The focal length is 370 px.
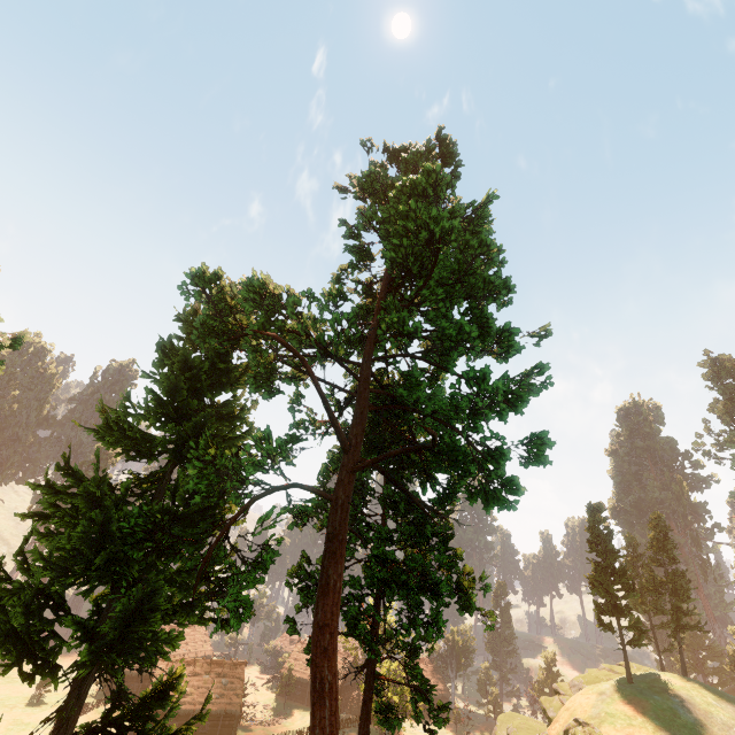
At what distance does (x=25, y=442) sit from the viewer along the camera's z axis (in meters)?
74.1

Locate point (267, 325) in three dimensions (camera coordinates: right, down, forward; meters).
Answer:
(-4.19, -1.75, 15.33)

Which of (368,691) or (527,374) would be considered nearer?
(527,374)

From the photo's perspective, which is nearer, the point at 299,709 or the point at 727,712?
the point at 727,712

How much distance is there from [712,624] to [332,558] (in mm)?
94193

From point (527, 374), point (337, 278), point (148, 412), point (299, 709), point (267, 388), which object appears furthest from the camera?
point (299, 709)

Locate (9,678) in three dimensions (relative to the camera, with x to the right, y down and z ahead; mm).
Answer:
(-52900, 45937, 54344)

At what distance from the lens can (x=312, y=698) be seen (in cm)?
1010

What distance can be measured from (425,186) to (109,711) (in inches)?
996

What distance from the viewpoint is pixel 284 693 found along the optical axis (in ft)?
214

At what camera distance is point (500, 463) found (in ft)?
50.9

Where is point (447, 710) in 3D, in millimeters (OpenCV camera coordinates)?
(4269, 18336, 19656)

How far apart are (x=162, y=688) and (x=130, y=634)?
6518 mm

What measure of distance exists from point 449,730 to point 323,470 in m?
68.5

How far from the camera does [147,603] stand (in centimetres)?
1233

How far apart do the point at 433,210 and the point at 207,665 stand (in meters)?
68.6

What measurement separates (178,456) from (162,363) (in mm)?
4665

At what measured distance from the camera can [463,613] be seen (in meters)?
19.8

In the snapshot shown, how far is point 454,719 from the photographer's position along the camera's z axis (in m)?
61.9

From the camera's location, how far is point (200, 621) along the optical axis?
14.6m

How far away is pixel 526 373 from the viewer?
15883mm

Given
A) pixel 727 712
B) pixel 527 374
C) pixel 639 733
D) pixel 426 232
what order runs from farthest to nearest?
1. pixel 727 712
2. pixel 639 733
3. pixel 527 374
4. pixel 426 232

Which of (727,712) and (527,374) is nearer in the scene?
(527,374)
